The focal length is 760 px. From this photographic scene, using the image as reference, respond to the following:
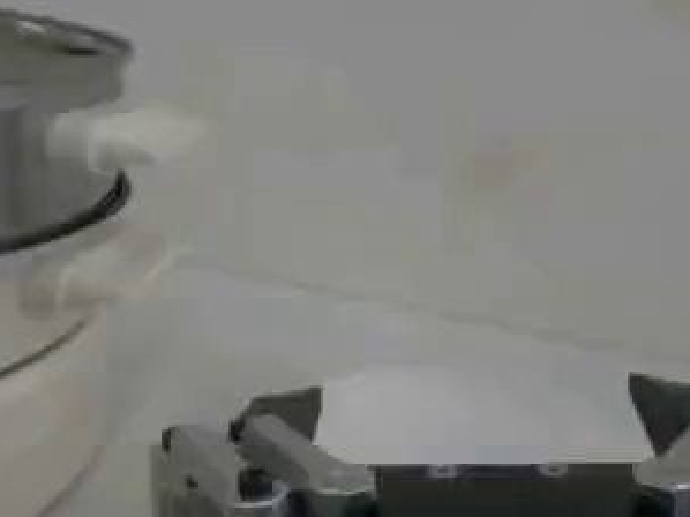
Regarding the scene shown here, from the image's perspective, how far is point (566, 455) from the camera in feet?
1.537

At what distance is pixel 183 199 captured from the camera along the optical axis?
0.705 metres

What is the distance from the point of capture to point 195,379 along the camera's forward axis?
0.527 m

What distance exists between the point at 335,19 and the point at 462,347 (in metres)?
0.293

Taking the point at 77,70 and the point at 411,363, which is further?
the point at 411,363

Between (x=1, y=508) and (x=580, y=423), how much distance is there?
34.6cm

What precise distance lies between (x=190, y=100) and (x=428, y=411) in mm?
356

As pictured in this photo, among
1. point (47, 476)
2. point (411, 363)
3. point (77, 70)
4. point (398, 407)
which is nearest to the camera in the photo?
point (77, 70)

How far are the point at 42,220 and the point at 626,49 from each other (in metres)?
0.467

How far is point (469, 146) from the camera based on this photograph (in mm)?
637

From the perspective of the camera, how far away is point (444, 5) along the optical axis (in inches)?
23.90

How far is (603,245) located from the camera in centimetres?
63.5

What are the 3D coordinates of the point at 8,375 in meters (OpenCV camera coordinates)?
(-0.138, 0.048, 0.334)

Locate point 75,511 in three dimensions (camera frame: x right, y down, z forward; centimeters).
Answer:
(-13.1, 12.4, 39.6)

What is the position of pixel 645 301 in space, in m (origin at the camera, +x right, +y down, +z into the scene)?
(0.266, 0.038, 0.641)

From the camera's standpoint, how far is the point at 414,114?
63.9 centimetres

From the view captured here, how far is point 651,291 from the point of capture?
0.638 m

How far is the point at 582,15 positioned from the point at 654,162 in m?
0.137

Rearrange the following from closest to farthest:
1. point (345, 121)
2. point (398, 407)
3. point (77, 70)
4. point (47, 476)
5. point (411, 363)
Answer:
point (77, 70) < point (47, 476) < point (398, 407) < point (411, 363) < point (345, 121)

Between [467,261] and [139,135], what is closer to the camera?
[139,135]

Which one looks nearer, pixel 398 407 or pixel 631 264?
pixel 398 407

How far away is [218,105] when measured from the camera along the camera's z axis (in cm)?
67.5

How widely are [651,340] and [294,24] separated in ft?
1.371
